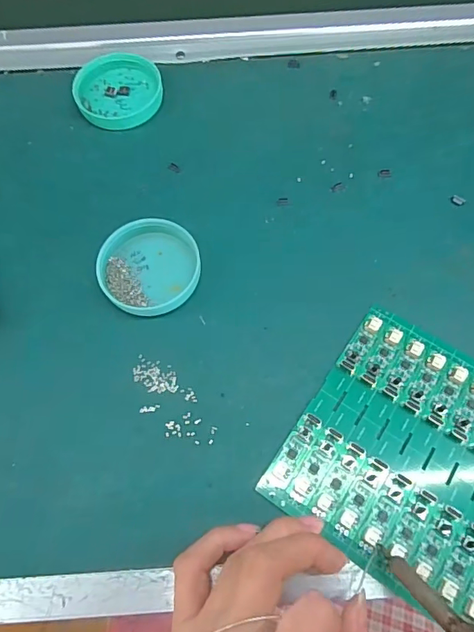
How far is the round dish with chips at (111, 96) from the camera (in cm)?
36.3
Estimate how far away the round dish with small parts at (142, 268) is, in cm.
30.5
